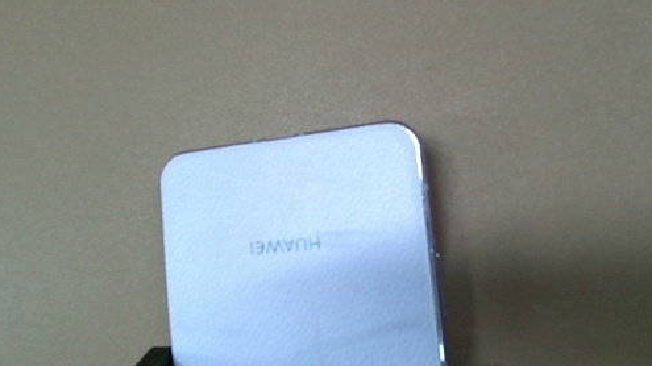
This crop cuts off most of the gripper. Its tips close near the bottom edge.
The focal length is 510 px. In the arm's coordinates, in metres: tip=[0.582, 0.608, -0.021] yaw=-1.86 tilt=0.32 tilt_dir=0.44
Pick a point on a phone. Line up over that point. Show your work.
Phone: at (306, 295)
Where the gripper would land: (331, 363)
Gap right in the image ≈ 0.003 m
Gap up in the image ≈ 0.026 m
Image right, in the arm's axes = (cos(yaw), sin(yaw)) = (cos(-1.86), sin(-1.86)) = (-0.285, -0.958)
Image up, in the arm's axes = (-sin(yaw), cos(yaw)) = (0.958, -0.285)
Move = gap right × image right + gap up × image up = 0.003 × (-0.285, -0.958) + 0.026 × (0.958, -0.285) = (0.024, -0.010) m
Target = tip + move = (0.582, 0.608) + (0.024, -0.010) = (0.606, 0.598) m
Distance to move = √(0.024² + (-0.010)²) = 0.026 m
Lined up before moving (within 0.02 m)? 0.026 ≥ 0.02, so no
